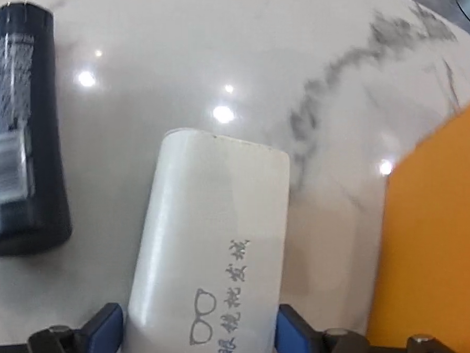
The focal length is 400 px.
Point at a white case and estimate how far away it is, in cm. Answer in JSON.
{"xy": [220, 194], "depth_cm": 14.9}
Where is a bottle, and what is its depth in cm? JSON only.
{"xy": [22, 201], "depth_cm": 13.9}
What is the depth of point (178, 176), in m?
0.15
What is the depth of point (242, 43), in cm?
22.8
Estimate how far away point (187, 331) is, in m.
0.13
